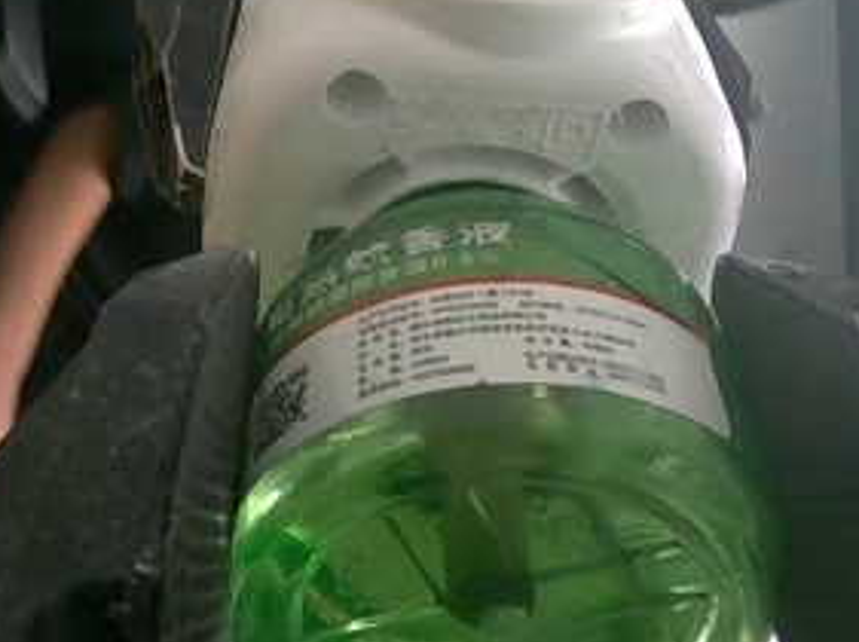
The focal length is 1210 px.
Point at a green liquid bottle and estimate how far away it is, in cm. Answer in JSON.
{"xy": [499, 554], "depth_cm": 8.4}
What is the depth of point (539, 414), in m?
0.078
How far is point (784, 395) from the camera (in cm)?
8.7
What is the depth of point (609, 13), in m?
0.104
